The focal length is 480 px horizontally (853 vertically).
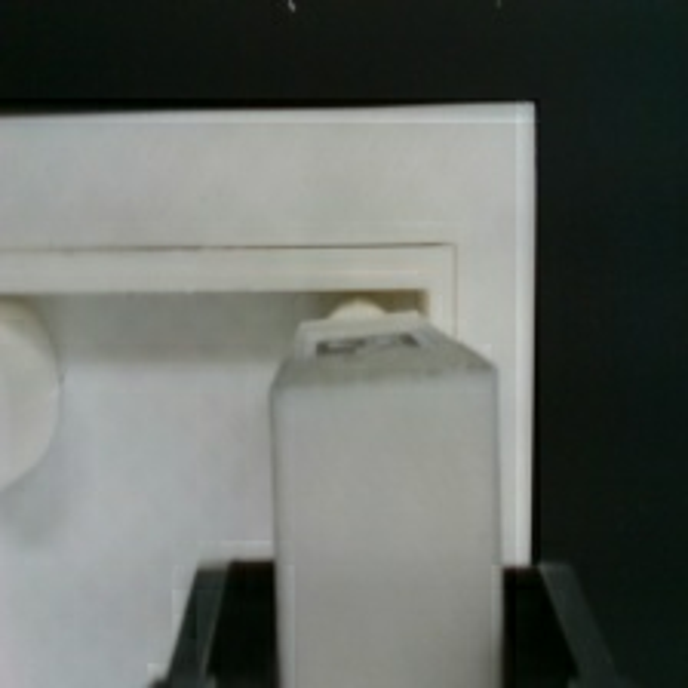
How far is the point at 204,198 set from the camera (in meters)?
0.13

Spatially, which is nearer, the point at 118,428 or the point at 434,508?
the point at 434,508

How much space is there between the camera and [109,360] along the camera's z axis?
0.16m

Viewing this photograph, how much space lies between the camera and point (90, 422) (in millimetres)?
159

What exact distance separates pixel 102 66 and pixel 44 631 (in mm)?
108

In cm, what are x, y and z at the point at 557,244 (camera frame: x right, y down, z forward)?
(6.6, -1.7, 15.3)

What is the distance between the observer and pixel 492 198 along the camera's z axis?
125mm

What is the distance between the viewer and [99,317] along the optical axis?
0.16 m

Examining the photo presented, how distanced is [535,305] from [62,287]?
13.9 cm

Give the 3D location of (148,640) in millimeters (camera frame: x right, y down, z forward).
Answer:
(-67, 57, 164)

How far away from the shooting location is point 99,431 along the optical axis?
159 mm

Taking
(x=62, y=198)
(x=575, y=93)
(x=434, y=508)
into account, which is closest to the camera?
(x=434, y=508)

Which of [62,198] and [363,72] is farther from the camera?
[363,72]

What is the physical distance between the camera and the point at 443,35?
150mm

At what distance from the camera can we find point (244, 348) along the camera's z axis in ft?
0.51

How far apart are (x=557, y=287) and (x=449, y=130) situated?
0.05m

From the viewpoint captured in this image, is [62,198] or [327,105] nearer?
[62,198]

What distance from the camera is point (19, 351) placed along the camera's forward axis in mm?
142

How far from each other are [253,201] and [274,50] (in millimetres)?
39

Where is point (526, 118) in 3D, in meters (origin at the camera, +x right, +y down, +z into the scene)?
(0.045, -0.032, 0.124)

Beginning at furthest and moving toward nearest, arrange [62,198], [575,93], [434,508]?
1. [575,93]
2. [62,198]
3. [434,508]

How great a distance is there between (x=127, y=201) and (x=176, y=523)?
0.209 feet
